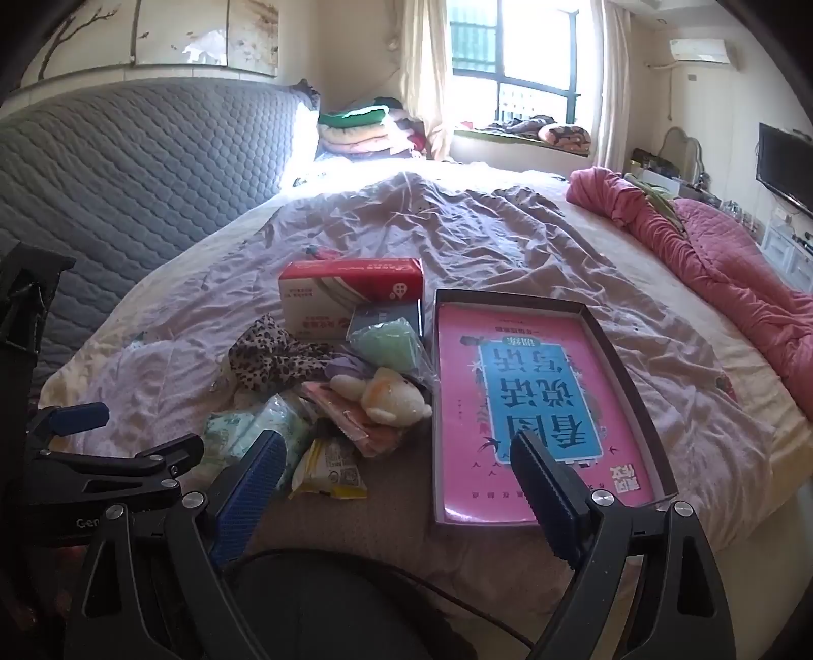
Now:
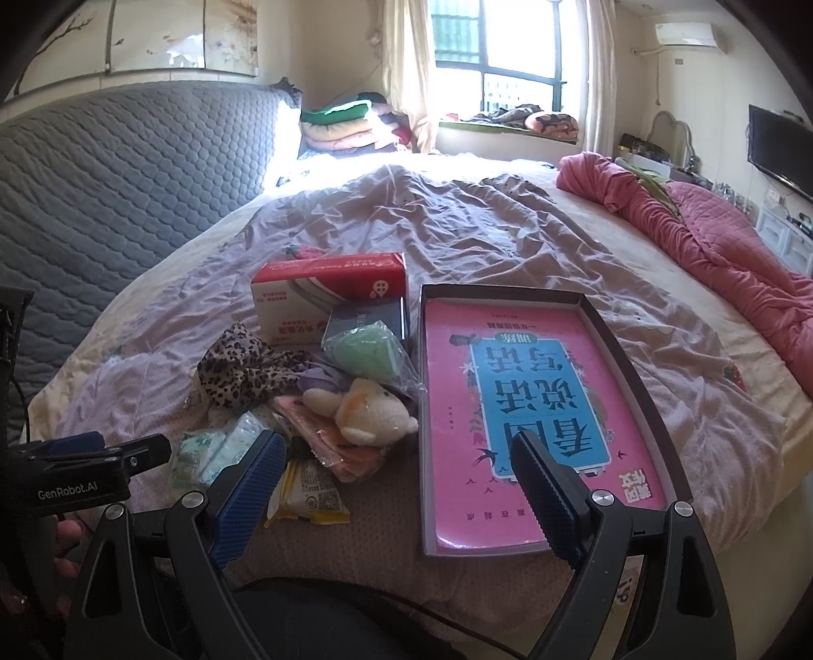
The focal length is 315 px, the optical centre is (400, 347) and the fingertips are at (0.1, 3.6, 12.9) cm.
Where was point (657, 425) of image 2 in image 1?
[648, 427]
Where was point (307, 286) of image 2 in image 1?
[332, 284]
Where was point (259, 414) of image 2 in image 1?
[286, 398]
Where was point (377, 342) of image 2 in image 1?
[400, 336]
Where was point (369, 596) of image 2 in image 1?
[380, 568]
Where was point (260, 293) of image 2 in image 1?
[287, 288]
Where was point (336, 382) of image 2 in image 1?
[360, 370]
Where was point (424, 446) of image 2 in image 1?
[436, 431]
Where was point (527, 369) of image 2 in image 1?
[529, 370]
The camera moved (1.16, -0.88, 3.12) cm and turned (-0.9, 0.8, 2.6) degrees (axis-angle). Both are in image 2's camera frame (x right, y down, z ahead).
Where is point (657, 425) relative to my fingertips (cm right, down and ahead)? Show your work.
In image 1: (648, 427)
Lens distortion: too large to triangulate
Depth ≈ 21.2 cm
Right of the camera ≈ 23.8 cm
Down from the camera ≈ 7.2 cm
From the fingertips = (right, down, depth) - fingertips = (23.8, 7.2, 21.2) - (0.1, 3.6, 12.9) = (23.7, 3.6, 8.3) cm
Is that point where the fingertips would close? no
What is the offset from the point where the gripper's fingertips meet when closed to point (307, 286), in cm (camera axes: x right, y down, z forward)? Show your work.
In image 1: (332, 284)
Lens distortion: too large to triangulate
Depth ≈ 32.0 cm
Right of the camera ≈ -9.9 cm
Down from the camera ≈ -6.6 cm
From the fingertips = (right, down, depth) - fingertips = (-9.9, -6.6, 32.0) - (0.1, 3.6, 12.9) = (-10.0, -10.2, 19.1) cm
Is that point where the fingertips would close? no
